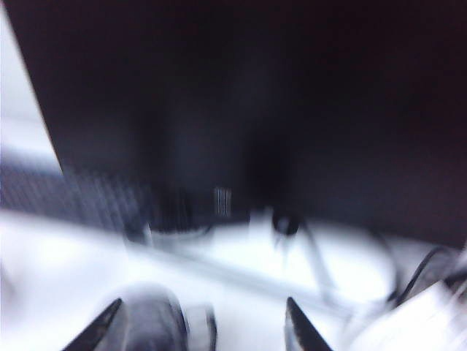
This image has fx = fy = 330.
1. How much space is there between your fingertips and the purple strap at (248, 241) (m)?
No purple strap in view, so I can't say.
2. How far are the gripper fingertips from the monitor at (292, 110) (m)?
0.250 m
